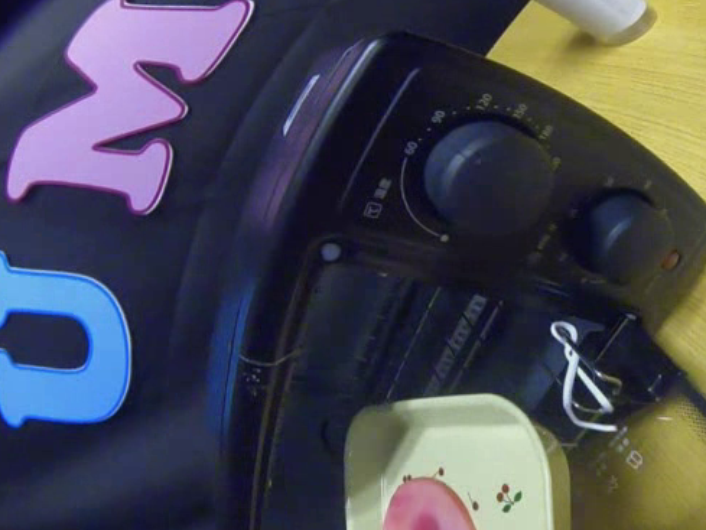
Input: Can you tell if the cream plate located at (459, 475) is more than 30 centimeters away from the camera? Answer in JSON.
Output: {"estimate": false}
Input: From the camera's point of view, is pixel (215, 93) or pixel (267, 344) farther away? Answer in JSON.
Output: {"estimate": "pixel (215, 93)"}
Input: What depth would a depth sensor at the camera report for pixel (507, 290) in cm? Answer in JSON.
Output: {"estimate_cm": 16.3}
